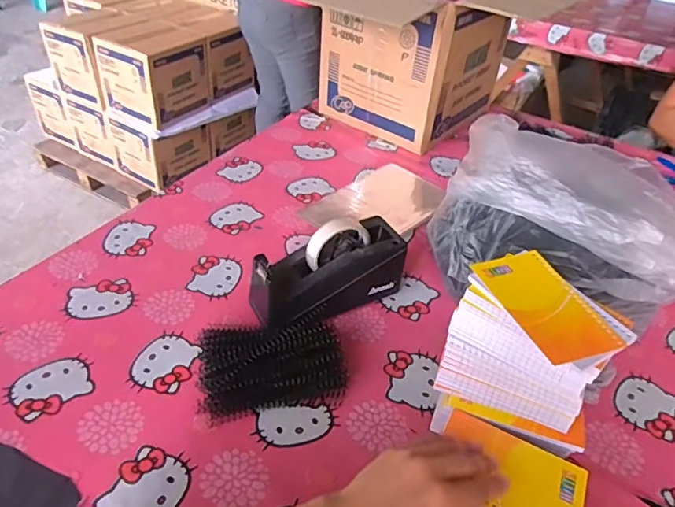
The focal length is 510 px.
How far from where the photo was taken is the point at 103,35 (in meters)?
2.109

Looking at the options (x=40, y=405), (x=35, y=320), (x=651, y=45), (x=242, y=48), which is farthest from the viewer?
(x=242, y=48)

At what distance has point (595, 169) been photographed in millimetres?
636

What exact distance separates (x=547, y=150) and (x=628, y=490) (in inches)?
15.70

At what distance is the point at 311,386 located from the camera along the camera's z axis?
57.5 centimetres

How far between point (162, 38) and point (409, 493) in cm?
213.3

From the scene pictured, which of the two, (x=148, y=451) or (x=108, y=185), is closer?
(x=148, y=451)

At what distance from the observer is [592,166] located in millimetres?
637

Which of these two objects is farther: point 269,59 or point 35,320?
point 269,59

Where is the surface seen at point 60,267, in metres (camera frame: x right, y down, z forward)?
(-0.401, 0.020, 0.733)

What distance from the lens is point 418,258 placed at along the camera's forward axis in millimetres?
786

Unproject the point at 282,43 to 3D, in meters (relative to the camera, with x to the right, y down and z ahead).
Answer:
(-0.221, -0.847, 2.049)

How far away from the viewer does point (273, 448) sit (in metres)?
0.541

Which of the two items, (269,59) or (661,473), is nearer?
(661,473)

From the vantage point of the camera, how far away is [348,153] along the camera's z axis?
41.28 inches

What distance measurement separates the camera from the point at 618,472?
1.783ft

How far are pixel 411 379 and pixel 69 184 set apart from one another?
2.407m

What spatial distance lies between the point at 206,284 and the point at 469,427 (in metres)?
0.409

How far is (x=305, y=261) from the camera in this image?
25.93 inches

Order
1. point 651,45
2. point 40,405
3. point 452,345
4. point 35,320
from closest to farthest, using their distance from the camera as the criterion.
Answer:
point 452,345
point 40,405
point 35,320
point 651,45

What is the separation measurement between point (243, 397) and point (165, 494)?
0.392 feet

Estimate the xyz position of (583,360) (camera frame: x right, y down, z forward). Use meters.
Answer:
(0.202, 0.088, 0.417)

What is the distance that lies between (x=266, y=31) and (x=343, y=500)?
1984 millimetres
